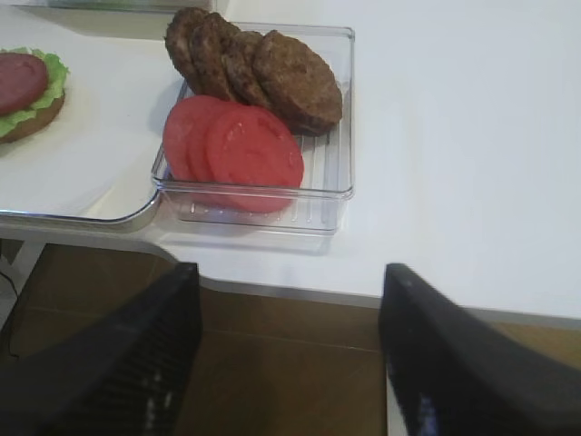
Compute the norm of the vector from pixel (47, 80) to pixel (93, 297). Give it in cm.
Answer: 92.0
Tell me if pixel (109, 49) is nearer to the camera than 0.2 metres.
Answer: no
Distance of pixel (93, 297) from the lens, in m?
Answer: 1.173
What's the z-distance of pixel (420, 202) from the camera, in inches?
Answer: 13.5
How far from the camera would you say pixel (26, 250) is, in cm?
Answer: 117.3
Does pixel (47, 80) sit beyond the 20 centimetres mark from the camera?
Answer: yes
